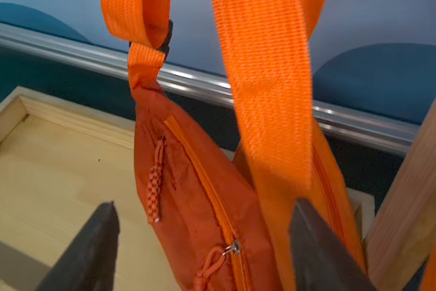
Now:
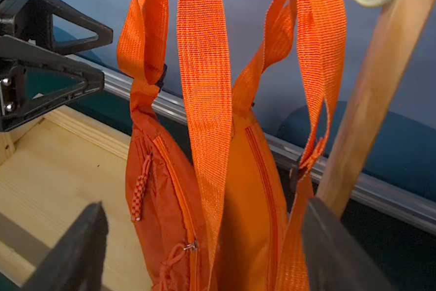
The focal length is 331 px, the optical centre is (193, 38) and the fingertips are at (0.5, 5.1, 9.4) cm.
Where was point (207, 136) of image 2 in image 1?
[266, 102]
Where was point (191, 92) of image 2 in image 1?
[234, 35]
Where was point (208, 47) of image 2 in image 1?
out of view
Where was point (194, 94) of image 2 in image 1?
[239, 38]
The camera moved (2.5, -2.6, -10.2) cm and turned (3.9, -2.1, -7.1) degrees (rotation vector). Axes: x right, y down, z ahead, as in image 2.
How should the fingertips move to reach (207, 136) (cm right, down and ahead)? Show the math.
In image 1: (266, 102)
Lens distortion: small
With the camera's turn undone = (266, 102) rotated by (-3.9, 2.1, 7.1) degrees = (270, 136)
Parallax in x = 270 - 207 = 63 px
Pixels from centre = 270 - 193 = 77 px
Depth = (focal length * move right - pixels from centre * move ahead) / parallax = (331 * 2.5 - 77 * (-10.2)) / 63 = (827.5 - (-785.4)) / 63 = 1612.9 / 63 = 25.6 cm
Right of the camera ~ 1.1 cm
Down from the camera ~ 7.1 cm
From the fingertips = (right, down, depth) - fingertips = (1.1, 7.1, 25.6) - (0.5, 5.1, 9.4) = (0.6, 2.0, 16.2) cm
Between the fingers? no
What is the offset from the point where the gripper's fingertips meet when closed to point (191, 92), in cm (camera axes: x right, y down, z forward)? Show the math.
In image 1: (234, 35)
Lens distortion: small
With the camera's turn undone = (234, 35) rotated by (-3.9, 2.1, 7.1) degrees = (245, 63)
Parallax in x = 245 - 191 = 54 px
Pixels from centre = 245 - 193 = 52 px
Depth = (focal length * move right - pixels from centre * move ahead) / parallax = (331 * 2.5 - 52 * (-10.2)) / 54 = (827.5 - (-530.4)) / 54 = 1357.9 / 54 = 25.1 cm
Right of the camera ~ -0.1 cm
Down from the camera ~ 3.9 cm
From the fingertips = (right, down, depth) - fingertips = (-0.1, 3.9, 25.1) - (0.5, 5.1, 9.4) = (-0.6, -1.2, 15.7) cm
Between the fingers? no
